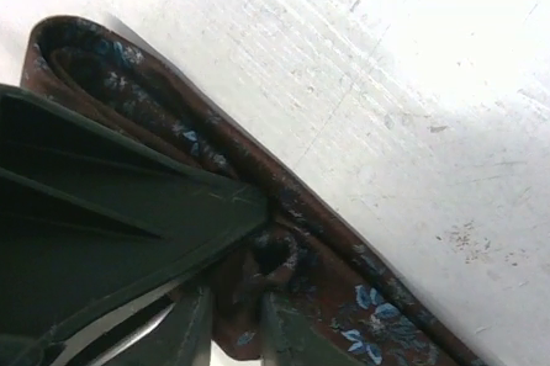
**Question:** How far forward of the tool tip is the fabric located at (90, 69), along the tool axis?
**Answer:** Approximately 70 mm.

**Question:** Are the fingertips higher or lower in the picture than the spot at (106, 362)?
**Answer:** Higher.

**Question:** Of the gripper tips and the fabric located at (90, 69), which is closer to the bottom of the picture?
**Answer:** The gripper tips.

